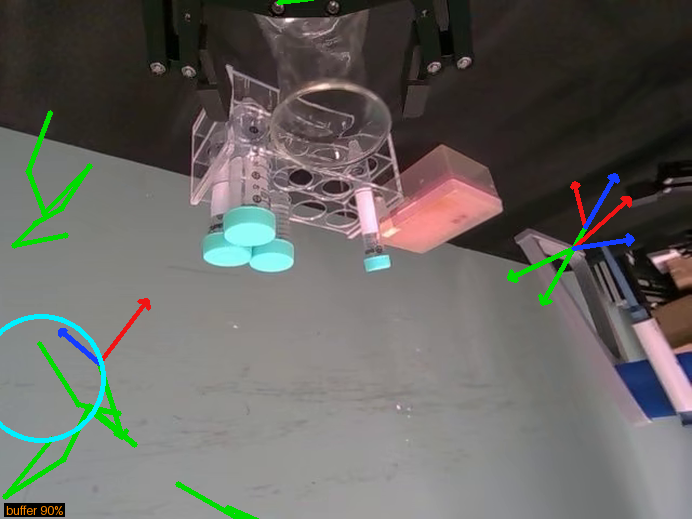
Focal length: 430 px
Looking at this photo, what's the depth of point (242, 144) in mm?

About 289 mm

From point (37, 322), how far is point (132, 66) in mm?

About 397 mm

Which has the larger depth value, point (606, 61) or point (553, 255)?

Point (553, 255)

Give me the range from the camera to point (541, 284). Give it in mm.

About 1351 mm

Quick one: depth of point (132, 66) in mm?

About 299 mm

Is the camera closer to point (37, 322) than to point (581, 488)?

Yes

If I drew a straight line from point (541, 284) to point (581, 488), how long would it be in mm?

About 580 mm

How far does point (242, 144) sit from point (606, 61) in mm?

About 298 mm

